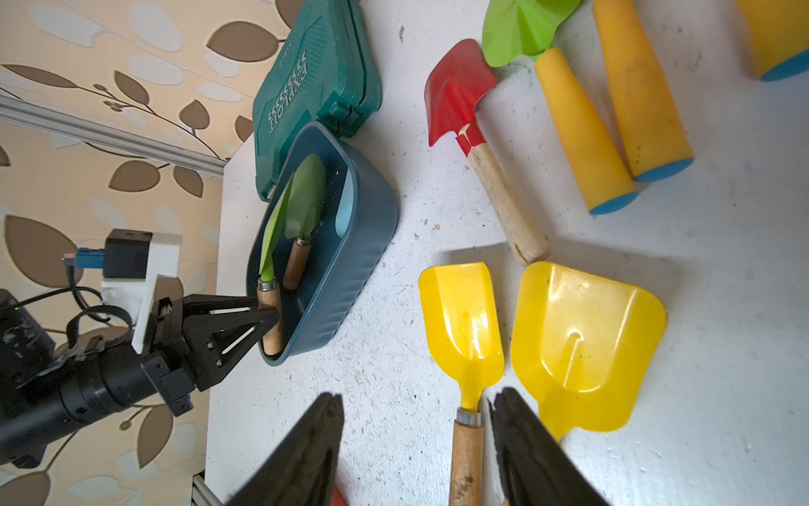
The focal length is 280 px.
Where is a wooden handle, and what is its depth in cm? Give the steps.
Position in the image: (301, 246)
Edge pixels: (287, 290), (303, 240)
Span in pixels = sqrt((303 - 287)^2 + (290 - 240)^2) = 52 px
Actual span ≈ 7.2 cm
Distance = focal length * actual span / span in pixels = 280 * 7.2 / 52 = 38.8 cm
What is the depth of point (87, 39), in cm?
44.5
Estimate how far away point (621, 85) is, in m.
0.15
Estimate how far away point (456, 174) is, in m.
0.25
